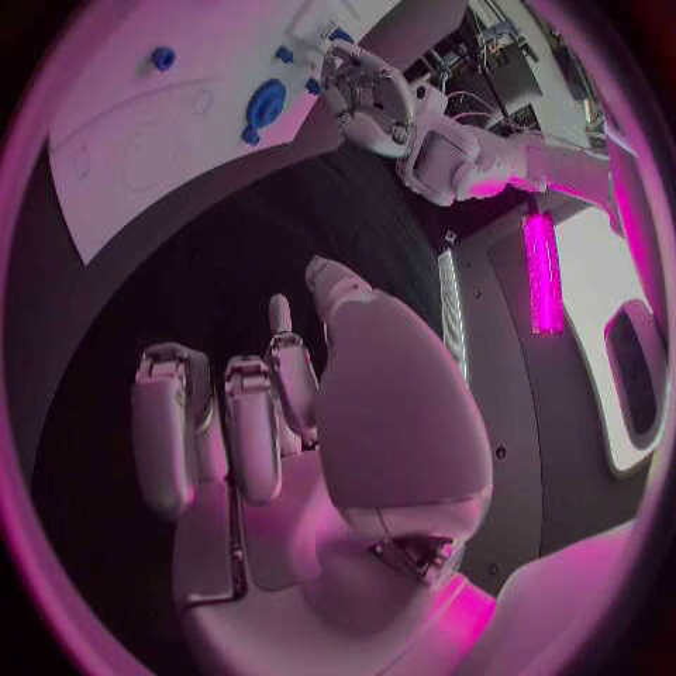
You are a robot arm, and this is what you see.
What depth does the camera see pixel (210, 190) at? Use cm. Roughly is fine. Roughly 24 cm.
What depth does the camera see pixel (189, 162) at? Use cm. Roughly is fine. Roughly 15 cm.
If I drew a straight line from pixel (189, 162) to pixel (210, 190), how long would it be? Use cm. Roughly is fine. That's roughly 10 cm.
